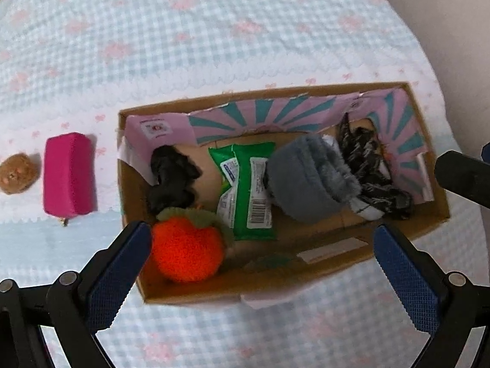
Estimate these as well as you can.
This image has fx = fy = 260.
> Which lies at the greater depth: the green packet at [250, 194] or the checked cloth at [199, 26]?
checked cloth
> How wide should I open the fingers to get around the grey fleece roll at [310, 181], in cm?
8.9
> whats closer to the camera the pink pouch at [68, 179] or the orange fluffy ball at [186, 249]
orange fluffy ball
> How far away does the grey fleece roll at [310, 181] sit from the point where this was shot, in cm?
25.7
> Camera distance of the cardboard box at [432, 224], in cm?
23.5
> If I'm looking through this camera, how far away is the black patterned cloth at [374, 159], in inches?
12.2
